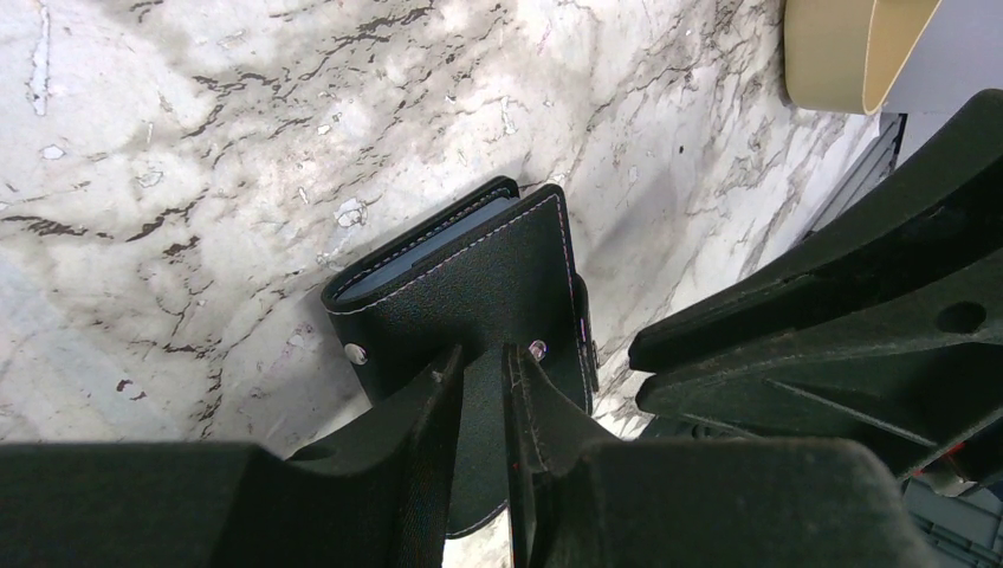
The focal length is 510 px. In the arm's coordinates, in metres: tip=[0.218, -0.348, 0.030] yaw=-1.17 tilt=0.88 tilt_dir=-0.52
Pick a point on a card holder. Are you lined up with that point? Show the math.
Card holder: at (489, 290)
Spot straight below the gripper: (471, 349)
Error right in the image ≈ 0.007 m
Error up in the image ≈ 0.017 m
Image right, in the arm's axes = (cos(yaw), sin(yaw)) = (cos(-1.17), sin(-1.17)) = (0.390, -0.921)
Image up, in the arm's axes = (-sin(yaw), cos(yaw)) = (0.921, 0.390)
Move = error right × image right + error up × image up = 0.007 × (0.390, -0.921) + 0.017 × (0.921, 0.390) = (0.018, 0.000) m
Goal = tip + move = (0.218, -0.348) + (0.018, 0.000) = (0.236, -0.348) m
Length of the move = √(0.018² + 0.000²) = 0.018 m
Lined up (within 0.02 m)? 0.018 < 0.02, so yes
